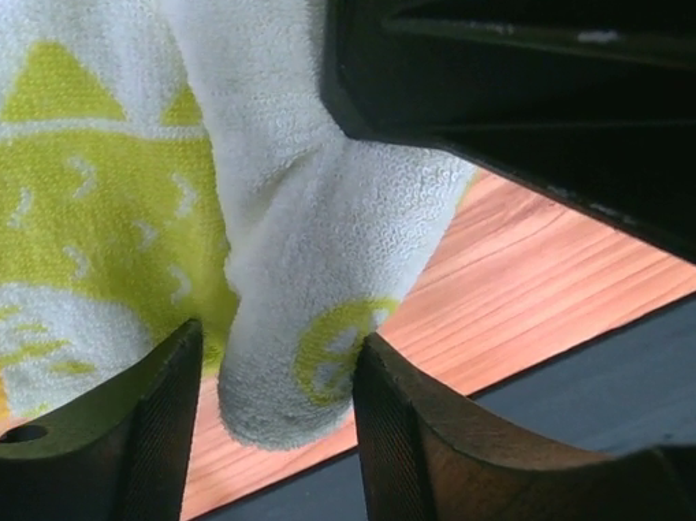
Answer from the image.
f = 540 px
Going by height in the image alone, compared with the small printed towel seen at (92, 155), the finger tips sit lower.
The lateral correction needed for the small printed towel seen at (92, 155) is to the left.
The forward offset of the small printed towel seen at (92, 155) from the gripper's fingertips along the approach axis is 1.1 cm.
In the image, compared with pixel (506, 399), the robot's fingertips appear higher.
